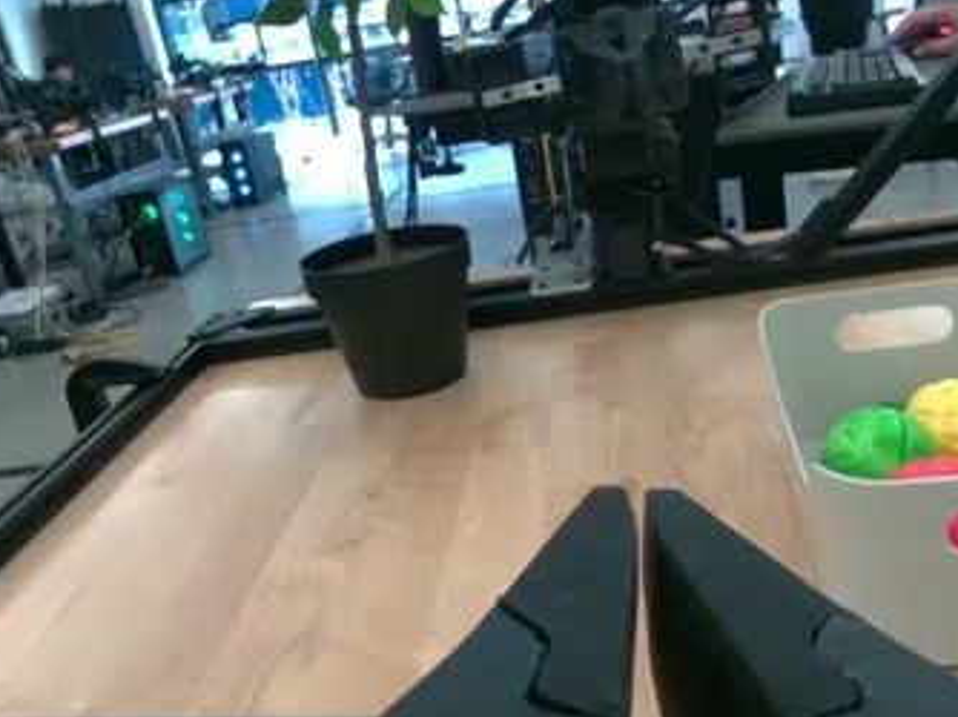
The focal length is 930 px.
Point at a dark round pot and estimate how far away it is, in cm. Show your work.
Location: (394, 305)
Edge pixels: (332, 325), (464, 302)
Apparent size = sqrt((464 - 332)^2 + (325 - 302)^2) = 134 px
Physical size: about 9.1 cm
Depth = focal length * physical size / apparent size = 930 * 9.1 / 134 = 63.2 cm
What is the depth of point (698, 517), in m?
0.097
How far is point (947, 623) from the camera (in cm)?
31.0
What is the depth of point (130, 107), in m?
4.605
